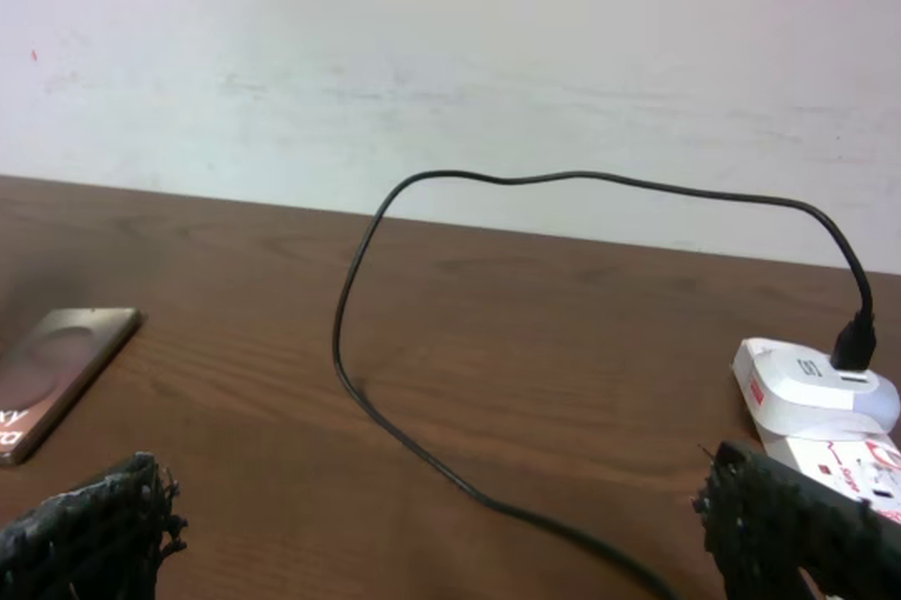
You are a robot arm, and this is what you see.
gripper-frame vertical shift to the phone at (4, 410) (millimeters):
133 down
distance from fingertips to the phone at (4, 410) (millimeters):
359
